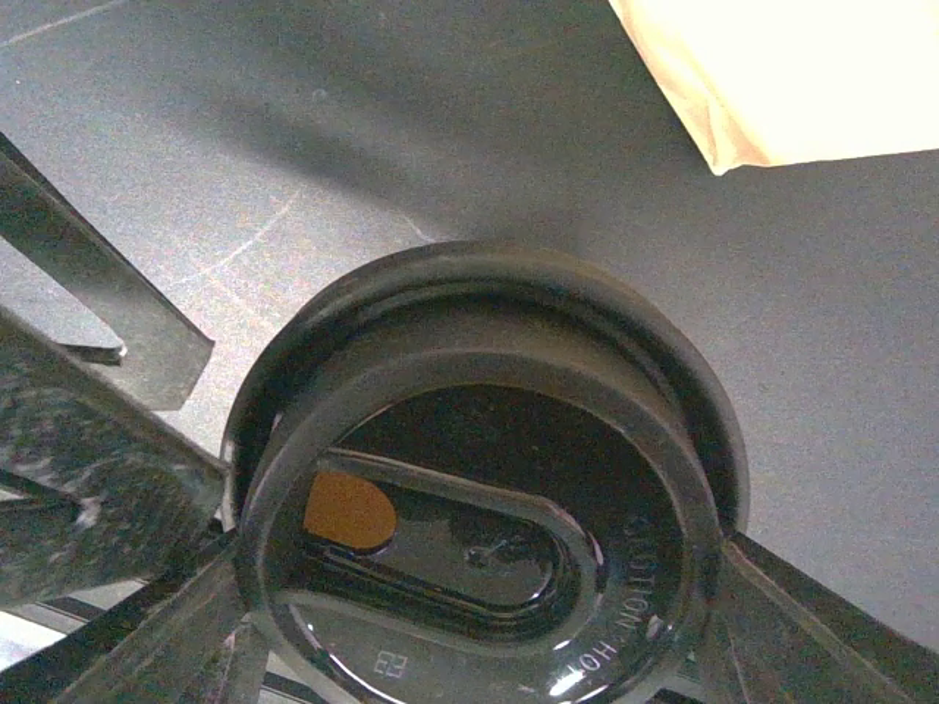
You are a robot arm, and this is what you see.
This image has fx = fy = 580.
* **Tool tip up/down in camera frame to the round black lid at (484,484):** up
